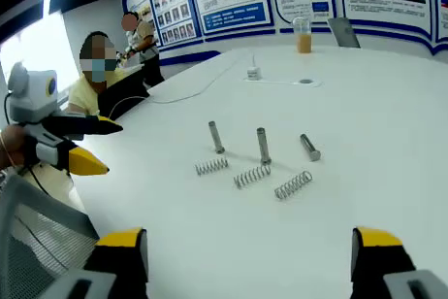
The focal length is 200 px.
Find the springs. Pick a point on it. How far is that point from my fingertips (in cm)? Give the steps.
Where the fingertips would meet: pixel (256, 228), depth ≈ 12.5 cm
Springs: pixel (253, 178), depth ≈ 28.3 cm
Forward = object depth - fingertip depth = 28.3 - 12.5 = 15.8 cm
Right of the fingertips ≈ 0.0 cm
Down from the fingertips ≈ -0.1 cm
Total distance = sqrt(forward^2 + right^2 + down^2) = sqrt(15.8^2 + 0.0^2 + (-0.1)^2) = 15.8 cm
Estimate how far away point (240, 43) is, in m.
2.586
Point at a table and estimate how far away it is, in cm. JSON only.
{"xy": [423, 117], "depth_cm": 32.0}
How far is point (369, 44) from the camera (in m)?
1.709
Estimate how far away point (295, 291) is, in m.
0.145
